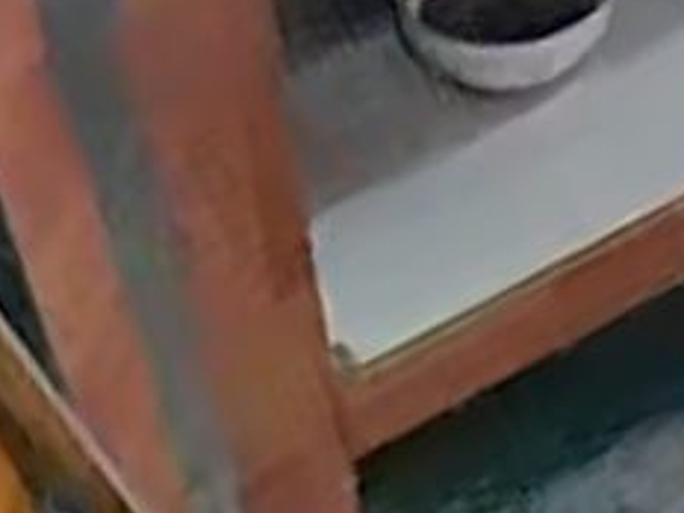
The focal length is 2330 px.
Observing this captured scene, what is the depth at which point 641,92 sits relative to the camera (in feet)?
4.91

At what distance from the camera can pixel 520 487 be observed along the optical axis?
1.71 meters

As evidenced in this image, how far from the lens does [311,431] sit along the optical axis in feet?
4.72

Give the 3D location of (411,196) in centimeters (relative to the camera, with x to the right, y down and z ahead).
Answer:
(4.4, -3.8, 147.4)

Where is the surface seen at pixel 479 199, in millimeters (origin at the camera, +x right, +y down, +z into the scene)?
(87, -37, 1482)

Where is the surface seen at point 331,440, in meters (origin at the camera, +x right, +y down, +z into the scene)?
(-0.006, 0.114, 1.442)

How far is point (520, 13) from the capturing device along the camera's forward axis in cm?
153.0

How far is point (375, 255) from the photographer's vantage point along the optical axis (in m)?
1.46

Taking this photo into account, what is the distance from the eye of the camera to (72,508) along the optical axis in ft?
2.17

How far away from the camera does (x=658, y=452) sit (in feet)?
5.60

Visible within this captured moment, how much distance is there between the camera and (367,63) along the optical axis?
4.964 ft

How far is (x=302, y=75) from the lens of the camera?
4.954 ft
